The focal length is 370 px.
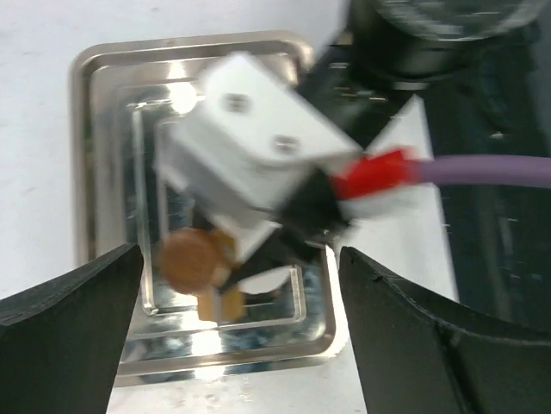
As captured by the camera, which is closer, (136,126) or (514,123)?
(136,126)

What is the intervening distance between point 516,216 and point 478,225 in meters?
0.043

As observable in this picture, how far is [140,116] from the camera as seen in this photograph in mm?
392

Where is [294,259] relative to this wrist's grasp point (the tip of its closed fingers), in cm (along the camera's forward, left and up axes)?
(3.6, -2.4, -0.7)

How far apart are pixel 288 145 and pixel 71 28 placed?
1.349 ft

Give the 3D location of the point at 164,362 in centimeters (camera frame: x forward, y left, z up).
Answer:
(35.7, 11.0, -15.3)

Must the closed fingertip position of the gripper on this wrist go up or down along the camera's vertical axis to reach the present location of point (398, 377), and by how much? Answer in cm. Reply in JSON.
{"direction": "down", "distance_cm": 2.2}

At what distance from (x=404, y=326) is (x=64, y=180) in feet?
1.269

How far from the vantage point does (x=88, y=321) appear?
0.099m

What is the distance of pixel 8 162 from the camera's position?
1.224 ft

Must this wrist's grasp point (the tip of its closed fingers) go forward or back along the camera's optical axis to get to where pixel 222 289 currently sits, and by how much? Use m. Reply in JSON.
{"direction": "forward", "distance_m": 0.105}

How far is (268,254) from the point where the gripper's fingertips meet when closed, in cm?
5.7

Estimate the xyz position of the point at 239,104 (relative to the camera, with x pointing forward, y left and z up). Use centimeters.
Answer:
(11.5, 1.1, 3.1)

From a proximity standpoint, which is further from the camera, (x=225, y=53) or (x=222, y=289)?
(x=225, y=53)

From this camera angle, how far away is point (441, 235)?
0.402 metres

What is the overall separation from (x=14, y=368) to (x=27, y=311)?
0.043 ft

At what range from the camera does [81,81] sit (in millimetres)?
392

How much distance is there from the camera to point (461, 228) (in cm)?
40.4

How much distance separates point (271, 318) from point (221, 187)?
28.6cm

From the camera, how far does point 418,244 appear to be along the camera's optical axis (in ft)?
1.307

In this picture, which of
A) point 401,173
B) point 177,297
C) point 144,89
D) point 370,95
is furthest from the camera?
point 144,89

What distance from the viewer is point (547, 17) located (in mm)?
452

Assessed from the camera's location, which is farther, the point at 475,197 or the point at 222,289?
the point at 475,197

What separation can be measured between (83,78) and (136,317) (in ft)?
0.860

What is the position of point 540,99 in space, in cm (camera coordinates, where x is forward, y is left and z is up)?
(43.6, -29.7, 12.0)

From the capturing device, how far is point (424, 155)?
1.359 ft

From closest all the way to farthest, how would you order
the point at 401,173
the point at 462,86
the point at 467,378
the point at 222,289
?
the point at 467,378, the point at 401,173, the point at 222,289, the point at 462,86
